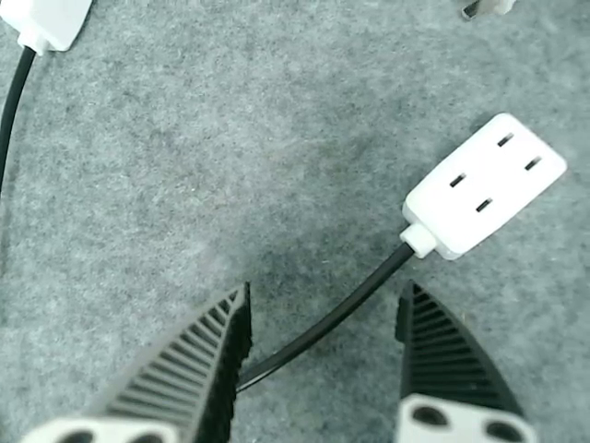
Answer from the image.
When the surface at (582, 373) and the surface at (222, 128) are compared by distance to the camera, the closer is the surface at (582, 373).
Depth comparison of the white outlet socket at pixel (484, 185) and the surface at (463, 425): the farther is the white outlet socket at pixel (484, 185).
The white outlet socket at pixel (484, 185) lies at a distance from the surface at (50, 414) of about nineteen centimetres.
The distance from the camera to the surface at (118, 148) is twenty centimetres.
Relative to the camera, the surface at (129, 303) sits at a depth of seventeen centimetres.
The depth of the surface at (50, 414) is seventeen centimetres.
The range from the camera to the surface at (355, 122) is eighteen centimetres.
